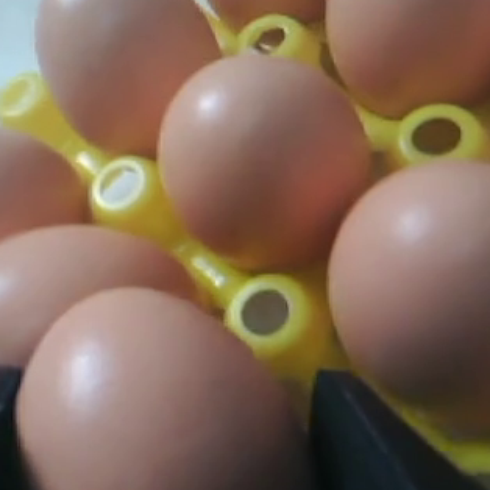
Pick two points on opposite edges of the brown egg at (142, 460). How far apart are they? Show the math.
True size ≈ 3.7 cm
Endpoints: (28, 471), (304, 445)
Size in the image = √((304 − 28)² + (471 − 445)²) = 277 px
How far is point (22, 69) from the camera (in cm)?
27.5
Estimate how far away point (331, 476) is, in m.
0.107
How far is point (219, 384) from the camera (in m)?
0.096
